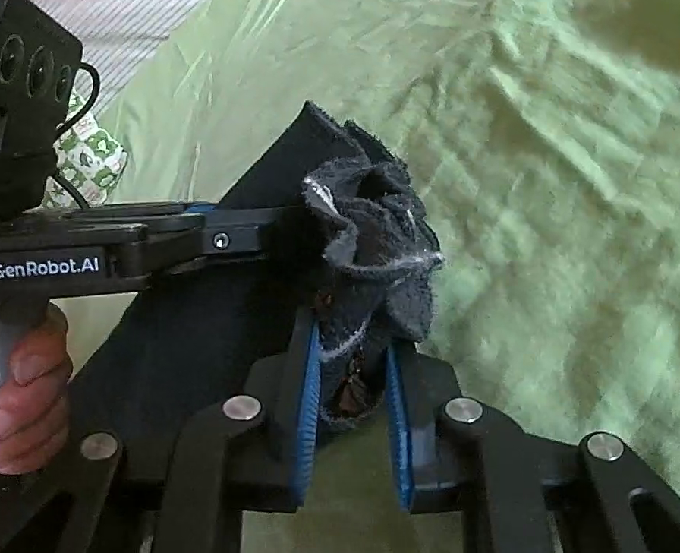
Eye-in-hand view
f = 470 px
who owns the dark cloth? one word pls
Unknown
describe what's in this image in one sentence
Two black grippers, one held by a hand at the left, are working on a bunched-up piece of dark fabric lying on a wrinkled green sheet.
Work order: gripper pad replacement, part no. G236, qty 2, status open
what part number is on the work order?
Part no. G236
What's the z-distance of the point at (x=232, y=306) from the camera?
Around 174 mm.
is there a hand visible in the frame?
Yes, there's a hand at the left edge.
